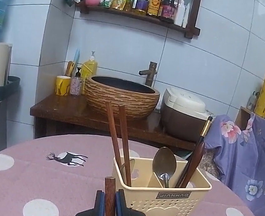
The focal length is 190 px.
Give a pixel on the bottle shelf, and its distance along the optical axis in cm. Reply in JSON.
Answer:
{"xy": [141, 13], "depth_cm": 105.6}

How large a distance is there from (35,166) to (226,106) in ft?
4.318

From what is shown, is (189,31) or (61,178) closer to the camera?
(61,178)

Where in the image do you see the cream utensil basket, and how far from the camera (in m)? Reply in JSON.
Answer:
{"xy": [168, 203], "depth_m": 0.236}

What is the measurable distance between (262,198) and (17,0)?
1561mm

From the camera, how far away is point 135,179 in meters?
0.285

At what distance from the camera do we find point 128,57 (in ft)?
3.953

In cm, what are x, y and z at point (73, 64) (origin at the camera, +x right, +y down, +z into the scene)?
(-35.2, -27.6, 113.5)

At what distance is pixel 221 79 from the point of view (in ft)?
4.152

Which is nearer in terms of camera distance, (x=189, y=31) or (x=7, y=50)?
(x=7, y=50)

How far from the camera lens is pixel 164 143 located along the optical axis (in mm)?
854

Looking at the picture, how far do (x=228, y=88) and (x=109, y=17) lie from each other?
937mm

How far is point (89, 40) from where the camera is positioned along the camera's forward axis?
1.162 m

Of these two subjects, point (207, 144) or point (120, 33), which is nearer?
point (207, 144)

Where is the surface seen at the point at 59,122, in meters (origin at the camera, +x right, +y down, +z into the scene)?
(-0.338, 0.057, 0.850)

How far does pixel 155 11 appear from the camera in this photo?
105.1 cm

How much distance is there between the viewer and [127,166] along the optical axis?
237mm

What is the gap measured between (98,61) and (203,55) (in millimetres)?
688

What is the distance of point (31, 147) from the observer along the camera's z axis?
1.595ft
